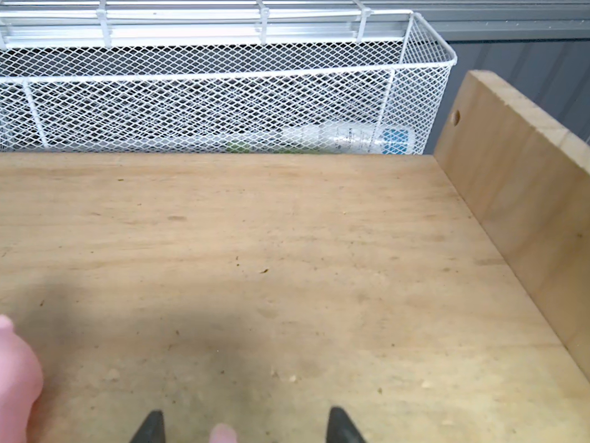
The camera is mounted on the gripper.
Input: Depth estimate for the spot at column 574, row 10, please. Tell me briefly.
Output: Depth: 45 cm.
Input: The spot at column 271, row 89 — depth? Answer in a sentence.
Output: That's 28 cm.
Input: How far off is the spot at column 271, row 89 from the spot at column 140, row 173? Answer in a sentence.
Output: My estimate is 12 cm.
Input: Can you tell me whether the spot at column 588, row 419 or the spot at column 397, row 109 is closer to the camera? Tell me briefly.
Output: Looks like the spot at column 588, row 419.
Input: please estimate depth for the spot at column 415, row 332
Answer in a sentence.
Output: That's 15 cm.
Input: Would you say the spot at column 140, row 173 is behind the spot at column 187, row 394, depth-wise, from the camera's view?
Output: Yes.
